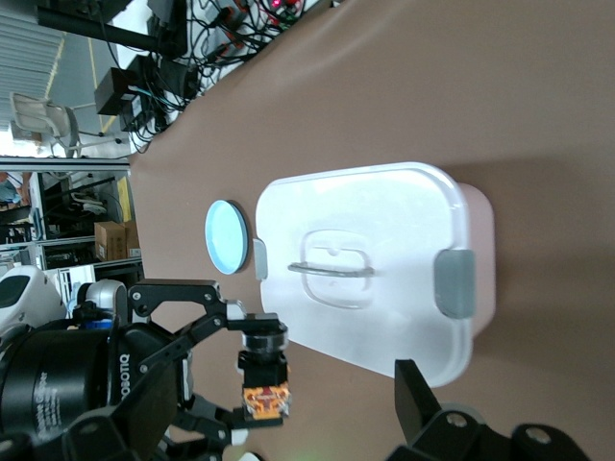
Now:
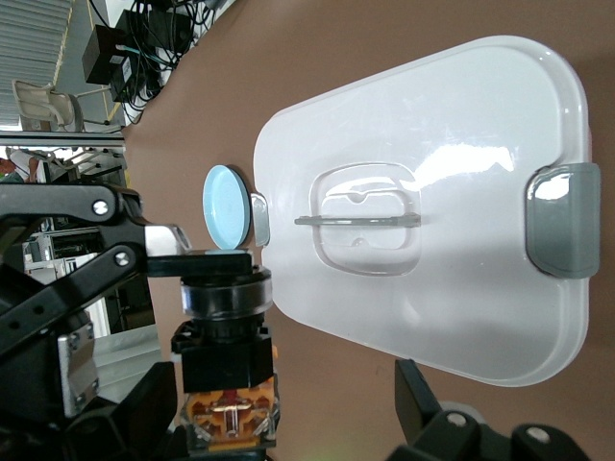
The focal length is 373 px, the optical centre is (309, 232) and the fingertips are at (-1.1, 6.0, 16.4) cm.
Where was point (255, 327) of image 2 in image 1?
[278, 355]
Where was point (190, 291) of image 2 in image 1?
[247, 337]
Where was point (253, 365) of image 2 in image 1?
[278, 375]
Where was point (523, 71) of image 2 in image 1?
[432, 190]
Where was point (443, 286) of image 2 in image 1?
[388, 319]
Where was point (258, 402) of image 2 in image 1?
[280, 394]
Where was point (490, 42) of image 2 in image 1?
[414, 166]
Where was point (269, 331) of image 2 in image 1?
[285, 357]
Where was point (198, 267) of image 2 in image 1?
[253, 326]
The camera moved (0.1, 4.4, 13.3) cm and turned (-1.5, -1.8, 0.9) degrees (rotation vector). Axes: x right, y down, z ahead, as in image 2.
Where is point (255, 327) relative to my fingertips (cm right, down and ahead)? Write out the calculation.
In image 1: (278, 355)
Lens distortion: small, but the shift is too small to rely on once the turn is undone
Depth ≈ 14.9 cm
Right of the camera = (x - centre x) * depth / focal length = (255 - 309) * 14.9 / 373 = -2.2 cm
Down from the camera = (y - centre y) * depth / focal length = (327 - 232) * 14.9 / 373 = 3.8 cm
From the fingertips = (right, down, depth) - fingertips = (-2.2, 3.8, 14.9) - (-1.1, 6.0, 16.4) = (-1.1, -2.2, -1.5) cm
Would closing now pinch that exact spot? no
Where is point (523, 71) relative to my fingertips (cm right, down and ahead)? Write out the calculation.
In image 1: (432, 190)
Lens distortion: small
With the camera's turn undone = (432, 190) rotated by (1.5, 1.8, -0.9) degrees = (445, 178)
Shift in y = 178 - 71 = 107 px
Pixels from centre = 178 - 232 = -54 px
Depth = (focal length * move down - pixels from centre * move ahead) / shift = (373 * 4.4 - (-54) * 13.3) / 107 = (1641.2 - (-718.2)) / 107 = 2359.4 / 107 = 22.1 cm
Right of the camera = (x - centre x) * depth / focal length = (523 - 309) * 22.1 / 373 = 12.7 cm
Down from the camera = (y - centre y) * depth / focal length = (71 - 232) * 22.1 / 373 = -9.5 cm
From the fingertips = (right, down, depth) - fingertips = (12.7, -9.5, 22.1) - (-1.1, 6.0, 16.4) = (13.8, -15.5, 5.7) cm
Would closing now pinch that exact spot? no
